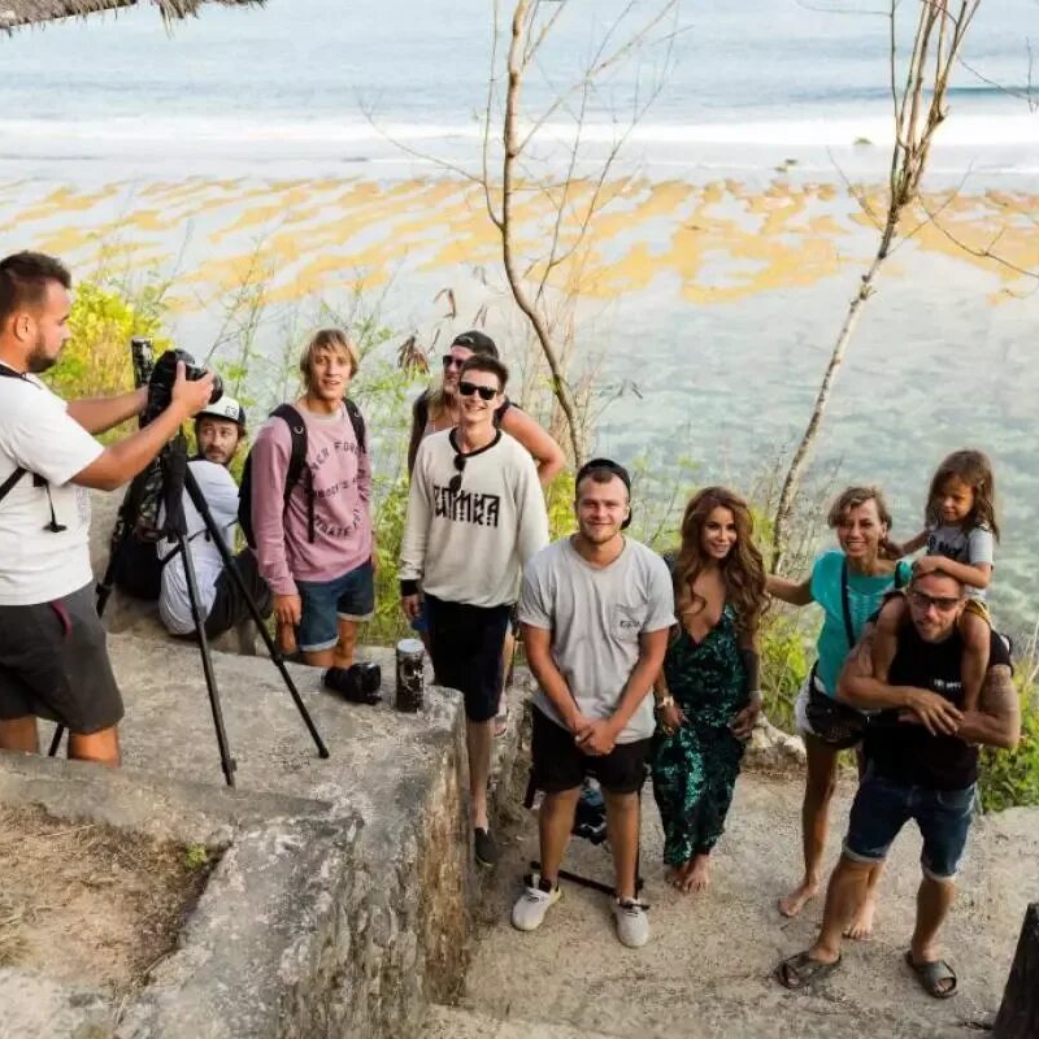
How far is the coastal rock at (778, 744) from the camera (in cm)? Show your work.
Edges: (745, 755), (806, 755)
Real size ≈ 26.5 cm
Apparent size = 806 - 745 = 61 px
Focal length ≈ 1170 px
Distance from the camera = focal length × real size / apparent size = 1170 × 26.5 / 61 = 508.3 cm
